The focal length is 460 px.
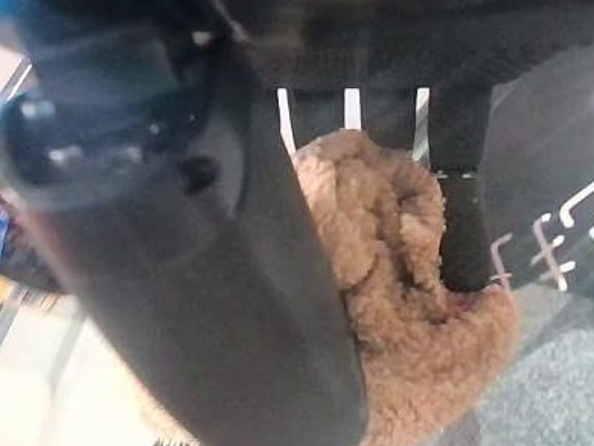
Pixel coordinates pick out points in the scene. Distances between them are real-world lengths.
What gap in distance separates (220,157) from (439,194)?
65 millimetres

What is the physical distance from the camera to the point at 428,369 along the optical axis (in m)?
0.091

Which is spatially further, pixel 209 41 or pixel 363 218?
pixel 363 218

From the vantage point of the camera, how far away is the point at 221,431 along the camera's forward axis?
0.250ft

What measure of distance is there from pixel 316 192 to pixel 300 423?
1.62 inches

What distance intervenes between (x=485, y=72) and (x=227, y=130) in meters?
0.040

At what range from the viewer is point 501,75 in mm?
67

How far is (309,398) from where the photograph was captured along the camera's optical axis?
0.074m

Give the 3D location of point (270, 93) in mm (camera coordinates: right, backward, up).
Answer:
(-4, -65, 18)

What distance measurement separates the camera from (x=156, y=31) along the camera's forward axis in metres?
0.052

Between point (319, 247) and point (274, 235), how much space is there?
15 mm

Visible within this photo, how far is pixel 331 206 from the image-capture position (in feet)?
0.290

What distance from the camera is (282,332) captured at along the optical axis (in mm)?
65

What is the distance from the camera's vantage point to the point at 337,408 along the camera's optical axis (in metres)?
0.077

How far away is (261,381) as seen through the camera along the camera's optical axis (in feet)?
0.229

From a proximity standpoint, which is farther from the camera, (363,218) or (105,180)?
(363,218)

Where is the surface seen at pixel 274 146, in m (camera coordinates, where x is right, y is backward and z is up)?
(-0.003, -0.061, 0.010)

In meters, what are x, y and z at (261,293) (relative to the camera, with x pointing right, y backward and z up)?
(-0.005, -0.061, -0.009)

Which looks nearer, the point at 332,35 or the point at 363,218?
the point at 332,35

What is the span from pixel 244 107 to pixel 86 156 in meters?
0.018
